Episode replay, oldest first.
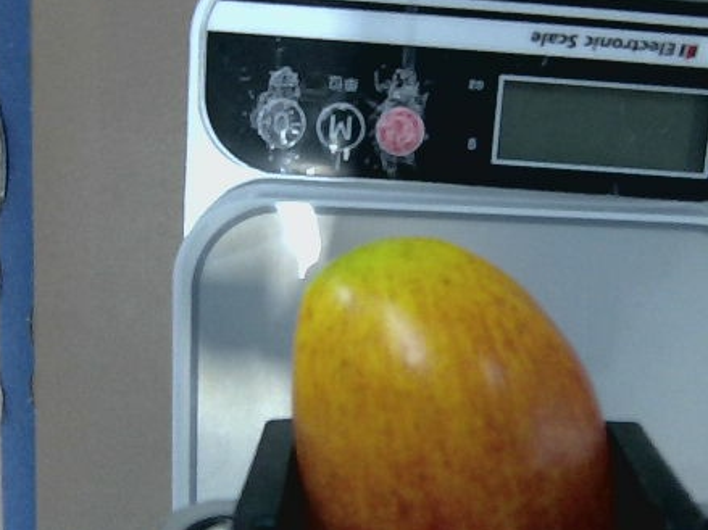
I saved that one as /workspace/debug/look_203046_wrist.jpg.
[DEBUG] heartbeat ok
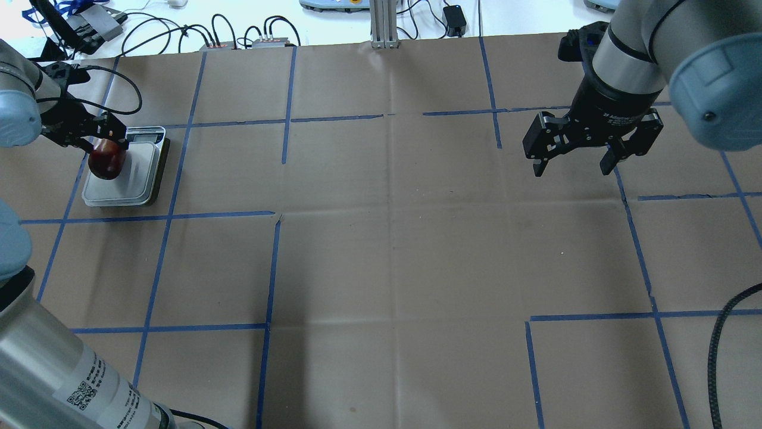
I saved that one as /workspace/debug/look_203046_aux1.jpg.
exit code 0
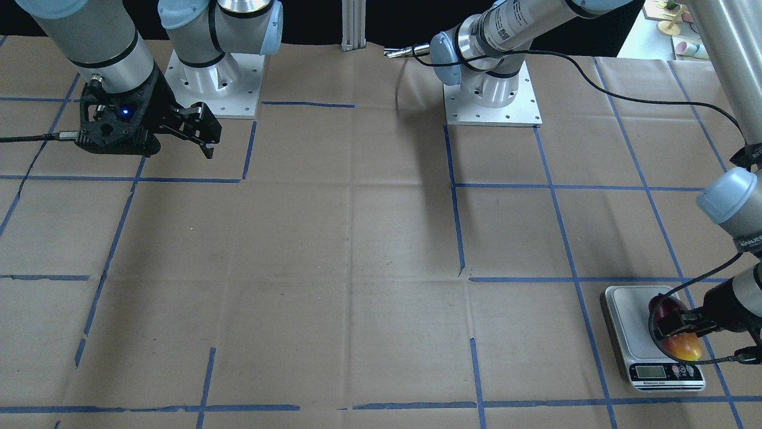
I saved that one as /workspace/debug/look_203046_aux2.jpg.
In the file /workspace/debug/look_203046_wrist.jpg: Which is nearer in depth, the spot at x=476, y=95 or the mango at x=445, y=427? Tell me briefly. The mango at x=445, y=427, I think.
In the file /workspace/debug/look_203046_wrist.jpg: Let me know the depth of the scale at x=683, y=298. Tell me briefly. I'd say 175 mm.
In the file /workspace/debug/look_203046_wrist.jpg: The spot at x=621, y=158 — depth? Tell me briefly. 180 mm from the camera.
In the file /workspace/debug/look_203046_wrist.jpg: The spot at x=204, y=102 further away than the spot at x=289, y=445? Yep.
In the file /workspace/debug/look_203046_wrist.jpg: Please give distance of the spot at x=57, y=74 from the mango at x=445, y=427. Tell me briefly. ~144 mm
